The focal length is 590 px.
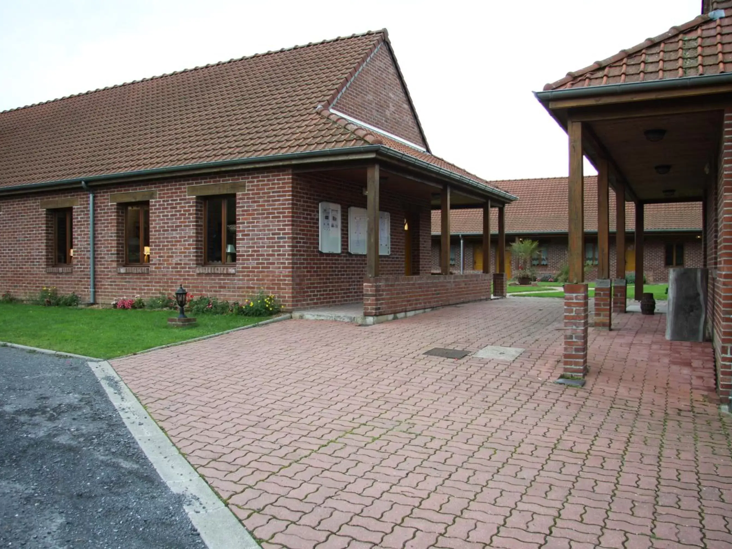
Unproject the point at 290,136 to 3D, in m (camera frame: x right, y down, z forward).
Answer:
(-1.53, -2.81, 12.07)

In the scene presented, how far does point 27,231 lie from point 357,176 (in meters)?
9.57

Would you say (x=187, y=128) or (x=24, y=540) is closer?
(x=24, y=540)

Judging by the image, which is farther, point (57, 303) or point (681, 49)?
point (57, 303)

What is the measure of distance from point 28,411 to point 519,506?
4.61 meters

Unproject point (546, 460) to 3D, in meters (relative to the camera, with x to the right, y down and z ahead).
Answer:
(1.36, 1.41, 4.48)

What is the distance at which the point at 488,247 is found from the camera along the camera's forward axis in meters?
16.9

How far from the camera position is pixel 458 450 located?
185 inches

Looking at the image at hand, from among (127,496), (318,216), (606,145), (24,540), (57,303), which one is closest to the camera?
(24,540)

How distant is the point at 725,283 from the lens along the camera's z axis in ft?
20.2

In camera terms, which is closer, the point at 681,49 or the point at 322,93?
the point at 681,49

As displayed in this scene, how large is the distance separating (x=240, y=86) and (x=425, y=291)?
753 centimetres

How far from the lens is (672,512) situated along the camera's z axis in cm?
361

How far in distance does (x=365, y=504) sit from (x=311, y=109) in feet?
34.9

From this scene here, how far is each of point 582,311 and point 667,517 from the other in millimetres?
3731

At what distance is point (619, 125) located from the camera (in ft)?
26.3

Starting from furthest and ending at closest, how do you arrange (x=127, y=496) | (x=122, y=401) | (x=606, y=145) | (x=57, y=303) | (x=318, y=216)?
(x=57, y=303) > (x=318, y=216) > (x=606, y=145) > (x=122, y=401) > (x=127, y=496)

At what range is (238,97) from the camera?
597 inches

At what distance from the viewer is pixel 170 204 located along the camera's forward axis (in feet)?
44.1

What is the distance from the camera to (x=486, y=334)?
9927 millimetres

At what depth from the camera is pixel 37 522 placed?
134 inches

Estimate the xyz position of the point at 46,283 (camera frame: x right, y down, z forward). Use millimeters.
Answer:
(-8578, 239, 15844)

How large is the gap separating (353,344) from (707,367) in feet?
15.7
